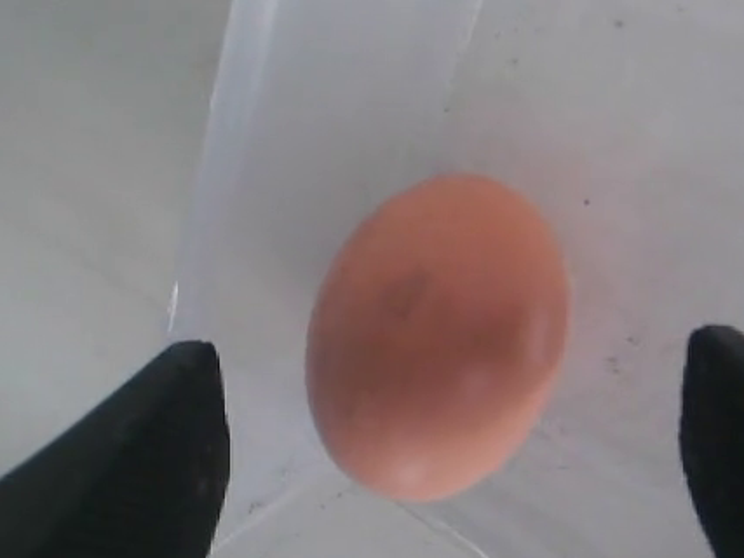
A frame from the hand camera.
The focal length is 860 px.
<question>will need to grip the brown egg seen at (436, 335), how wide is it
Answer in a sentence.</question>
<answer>The real-world width of the brown egg seen at (436, 335) is close to 4.1 centimeters.</answer>
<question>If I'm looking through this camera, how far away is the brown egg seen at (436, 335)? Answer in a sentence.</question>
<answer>In camera coordinates, the brown egg seen at (436, 335) has a depth of 13.0 centimeters.</answer>
